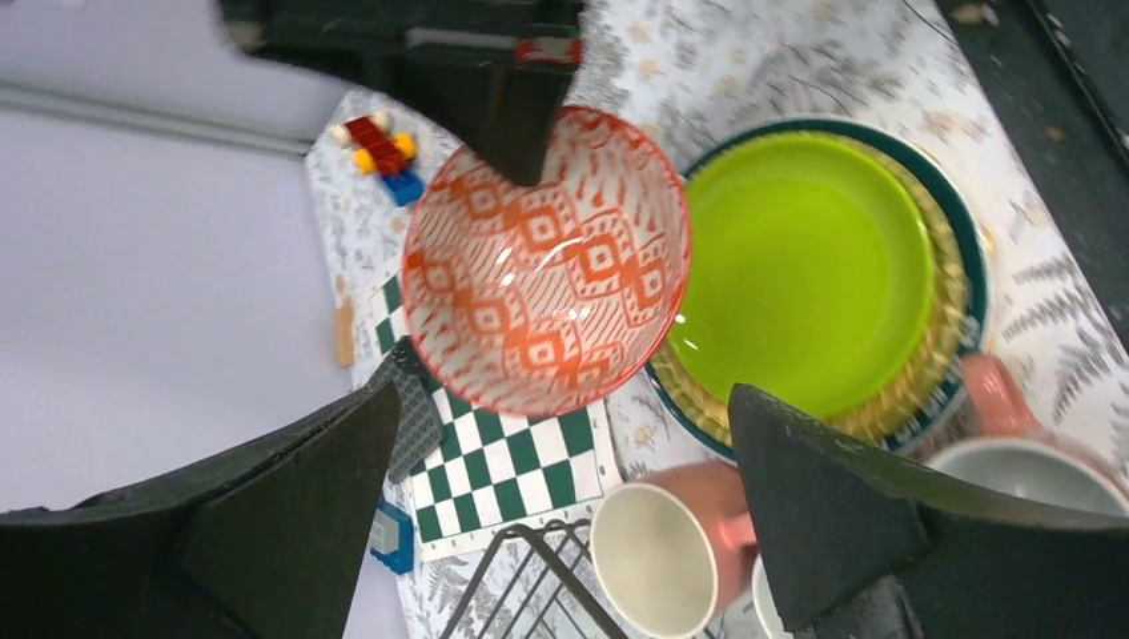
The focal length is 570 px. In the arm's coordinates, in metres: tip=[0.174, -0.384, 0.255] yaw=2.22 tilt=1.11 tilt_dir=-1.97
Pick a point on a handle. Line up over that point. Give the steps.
Handle: pixel (1005, 413)
Going straight down, the gripper lands at: (840, 367)
Offset right in the picture: about 0.074 m
Offset up in the picture: about -0.013 m
Picture right, in the arm's axes = (cos(yaw), sin(yaw)) = (cos(2.22), sin(2.22)) = (-0.605, 0.797)
Picture up, in the arm's axes = (-sin(yaw), cos(yaw)) = (-0.797, -0.605)
Move = offset right * picture right + offset up * picture up = 0.074 * (-0.605, 0.797) + (-0.013) * (-0.797, -0.605) = (-0.034, 0.067) m
Target = tip + move = (0.174, -0.384) + (-0.034, 0.067) = (0.140, -0.317) m
Length of the move = sqrt((-0.034)^2 + 0.067^2) = 0.075 m
Lined up to begin with (within 0.02 m)? 0.075 >= 0.02, so no
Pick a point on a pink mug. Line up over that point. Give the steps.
Pink mug: pixel (671, 525)
Going straight down, the gripper lands at: (840, 367)
Offset right in the picture: about -0.099 m
Offset up in the picture: about -0.103 m
Picture right, in the arm's axes = (cos(yaw), sin(yaw)) = (cos(2.22), sin(2.22)) = (-0.605, 0.797)
Picture up, in the arm's axes = (-sin(yaw), cos(yaw)) = (-0.797, -0.605)
Move = offset right * picture right + offset up * picture up = -0.099 * (-0.605, 0.797) + (-0.103) * (-0.797, -0.605) = (0.142, -0.017) m
Target = tip + move = (0.174, -0.384) + (0.142, -0.017) = (0.316, -0.401) m
Length of the move = sqrt(0.142^2 + (-0.017)^2) = 0.143 m
Lined up to begin with (within 0.02 m)? 0.143 >= 0.02, so no
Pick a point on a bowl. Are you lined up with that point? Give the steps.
Bowl: pixel (546, 265)
Going straight down, the gripper lands at: (840, 367)
Offset right in the picture: about -0.080 m
Offset up in the picture: about 0.047 m
Picture right, in the arm's axes = (cos(yaw), sin(yaw)) = (cos(2.22), sin(2.22)) = (-0.605, 0.797)
Picture up, in the arm's axes = (-sin(yaw), cos(yaw)) = (-0.797, -0.605)
Move = offset right * picture right + offset up * picture up = -0.080 * (-0.605, 0.797) + 0.047 * (-0.797, -0.605) = (0.011, -0.092) m
Target = tip + move = (0.174, -0.384) + (0.011, -0.092) = (0.185, -0.476) m
Length of the move = sqrt(0.011^2 + (-0.092)^2) = 0.093 m
Lined up (within 0.02 m)? 0.093 >= 0.02, so no
